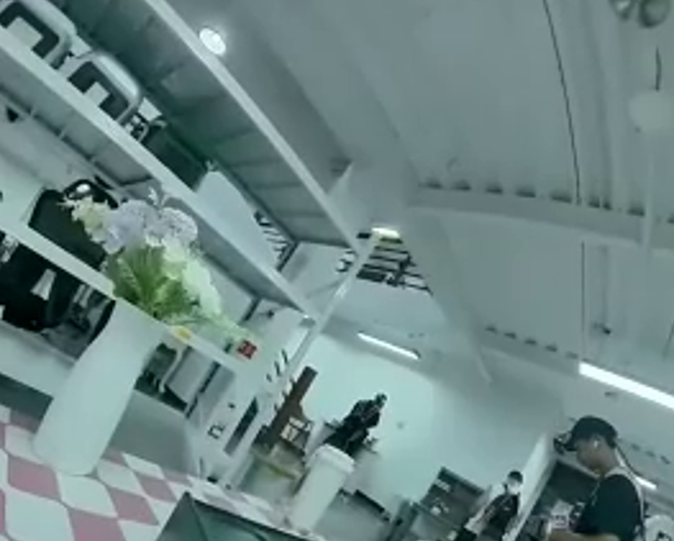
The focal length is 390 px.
Query: Of the surface at [431, 475] and the surface at [334, 170], which sits deeper in the scene?
Result: The surface at [431, 475] is farther.
Query: Could you check if the surface at [349, 516] is closer to the camera than 2 metres? Return a boolean.
Result: False
Query: Estimate the distance from the camera to the surface at [590, 326].
Result: Maybe 3.07 metres.
Query: Where along the depth axis is the surface at [501, 421], counting from the camera?
Result: It's about 4.15 metres away.
Query: Estimate the camera's range to the surface at [367, 532].
Result: 3.74 metres from the camera.
